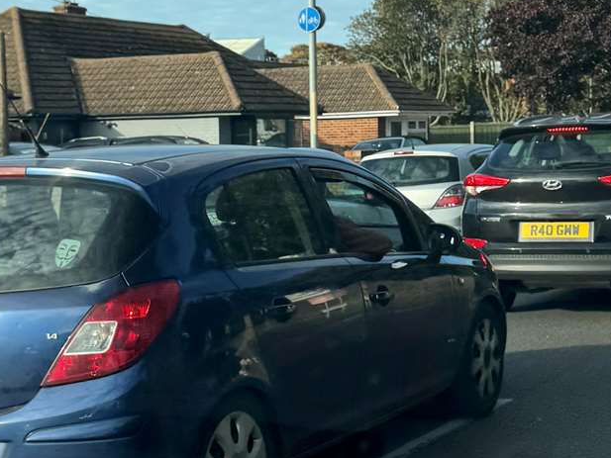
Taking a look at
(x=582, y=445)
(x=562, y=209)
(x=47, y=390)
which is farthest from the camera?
(x=562, y=209)

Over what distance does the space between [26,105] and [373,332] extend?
107 ft

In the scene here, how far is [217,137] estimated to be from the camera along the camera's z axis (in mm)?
37828

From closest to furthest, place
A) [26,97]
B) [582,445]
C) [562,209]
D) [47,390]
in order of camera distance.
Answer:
1. [47,390]
2. [582,445]
3. [562,209]
4. [26,97]

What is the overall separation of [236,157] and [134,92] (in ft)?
111

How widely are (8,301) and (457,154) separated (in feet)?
36.2

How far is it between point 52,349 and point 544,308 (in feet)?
25.4

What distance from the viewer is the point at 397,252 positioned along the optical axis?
6.58 meters

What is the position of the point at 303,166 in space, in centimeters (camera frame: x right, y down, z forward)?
(-1, -29, 609)

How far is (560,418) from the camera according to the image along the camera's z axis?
7.32 meters

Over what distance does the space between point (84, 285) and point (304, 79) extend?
2066 inches

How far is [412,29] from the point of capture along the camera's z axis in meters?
73.3

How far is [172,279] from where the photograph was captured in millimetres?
4924

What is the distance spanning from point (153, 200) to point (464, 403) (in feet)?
9.30

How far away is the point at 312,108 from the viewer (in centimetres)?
2250

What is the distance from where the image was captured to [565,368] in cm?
884

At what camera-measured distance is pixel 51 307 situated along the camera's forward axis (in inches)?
188

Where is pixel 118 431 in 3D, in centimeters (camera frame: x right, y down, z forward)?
(-66, 72, 464)

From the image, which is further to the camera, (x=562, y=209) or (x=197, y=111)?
(x=197, y=111)

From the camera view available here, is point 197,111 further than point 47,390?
Yes

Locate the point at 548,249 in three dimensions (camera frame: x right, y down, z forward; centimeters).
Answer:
(201, 17, 1064)

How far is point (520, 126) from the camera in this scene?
11130 mm

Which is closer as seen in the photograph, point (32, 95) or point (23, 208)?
point (23, 208)
